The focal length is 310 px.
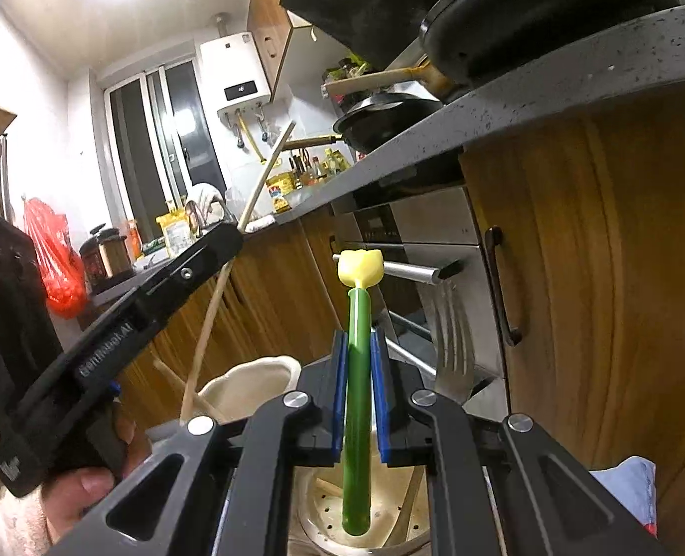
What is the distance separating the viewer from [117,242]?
1.225 m

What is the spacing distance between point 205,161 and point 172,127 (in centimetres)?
37.5

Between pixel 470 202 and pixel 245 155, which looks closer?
pixel 470 202

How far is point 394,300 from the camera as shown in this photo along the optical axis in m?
0.678

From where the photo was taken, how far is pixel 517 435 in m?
0.060

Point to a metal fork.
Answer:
[451,352]

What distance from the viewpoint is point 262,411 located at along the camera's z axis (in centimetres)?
7.6

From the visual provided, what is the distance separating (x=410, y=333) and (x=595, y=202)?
52.8 cm

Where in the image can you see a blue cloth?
[629,488]

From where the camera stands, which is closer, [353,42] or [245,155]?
[353,42]

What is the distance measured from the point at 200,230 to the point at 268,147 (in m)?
0.658

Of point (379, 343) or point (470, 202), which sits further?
point (470, 202)

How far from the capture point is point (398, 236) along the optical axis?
0.535m

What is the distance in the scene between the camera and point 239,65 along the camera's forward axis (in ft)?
4.815

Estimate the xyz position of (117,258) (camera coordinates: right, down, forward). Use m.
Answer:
(-1.113, -0.086, 1.217)

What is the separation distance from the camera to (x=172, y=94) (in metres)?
1.627

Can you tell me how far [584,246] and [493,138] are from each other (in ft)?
0.439

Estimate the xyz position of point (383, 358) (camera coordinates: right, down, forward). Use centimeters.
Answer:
(1.4, 2.8, 10.3)

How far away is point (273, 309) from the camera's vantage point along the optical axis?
1.325 meters
